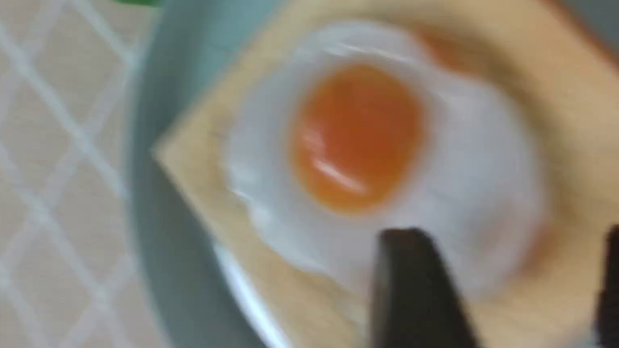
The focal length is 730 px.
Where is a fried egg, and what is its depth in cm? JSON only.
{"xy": [360, 135], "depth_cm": 18.1}
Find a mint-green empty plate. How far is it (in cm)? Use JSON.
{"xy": [145, 141], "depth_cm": 24.0}
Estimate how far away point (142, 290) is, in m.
0.27
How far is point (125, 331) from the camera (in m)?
0.27
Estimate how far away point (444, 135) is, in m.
0.18
